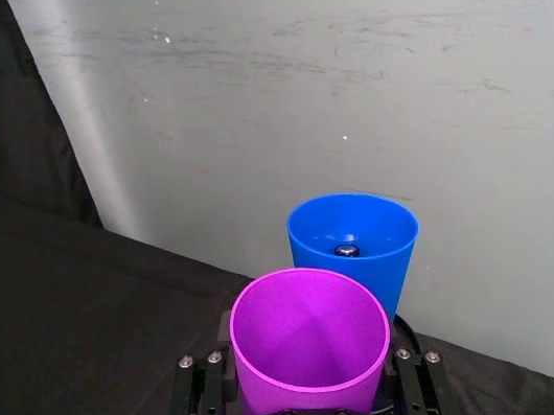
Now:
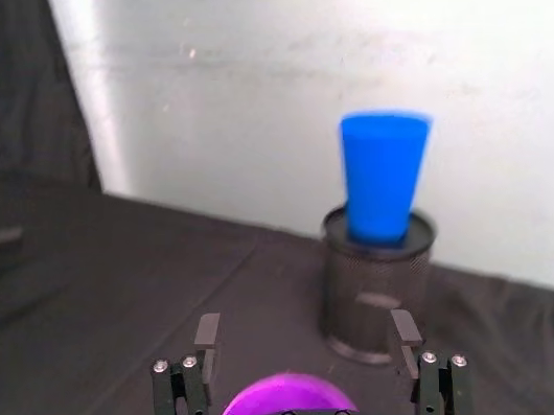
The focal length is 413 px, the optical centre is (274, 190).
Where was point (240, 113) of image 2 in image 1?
[225, 108]
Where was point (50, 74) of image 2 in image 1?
[13, 69]
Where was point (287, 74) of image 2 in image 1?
[274, 66]
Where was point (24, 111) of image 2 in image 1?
out of view
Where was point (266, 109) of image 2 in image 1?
[252, 104]
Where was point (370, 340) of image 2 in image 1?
out of view
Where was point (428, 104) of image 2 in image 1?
[438, 103]
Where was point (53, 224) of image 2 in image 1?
[2, 266]
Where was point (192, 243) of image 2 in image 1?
[149, 298]
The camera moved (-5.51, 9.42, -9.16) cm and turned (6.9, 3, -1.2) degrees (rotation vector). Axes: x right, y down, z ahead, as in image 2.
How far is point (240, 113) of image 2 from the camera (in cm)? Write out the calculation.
Same point in image 1: (225, 108)
Lens distortion: small
Without the rotation = (225, 108) rotated by (-6.9, -3, 1.2) degrees = (205, 157)
Parallax in y = 157 - 113 = 44 px
Pixels from centre = 157 - 190 = -33 px
Depth = (focal length · move down - pixels from centre · move ahead) / parallax = (413 · 9.42 - (-33) · (-9.16)) / 44 = (3890.46 - 302.28) / 44 = 3588.18 / 44 = 81.5 cm
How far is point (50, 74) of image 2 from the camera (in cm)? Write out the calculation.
Same point in image 1: (13, 69)
Lens distortion: small
Without the rotation = (13, 69) rotated by (-6.9, -3, 1.2) degrees = (-8, 113)
Parallax in x = -8 - 50 = -58 px
Pixels from centre = -8 - 274 = -282 px
Depth = (focal length · move right - pixels from centre · move ahead) / parallax = (413 · (-5.51) - (-282) · (-9.16)) / (-58) = (-2275.63 - 2583.12) / (-58) = -4858.75 / (-58) = 83.8 cm
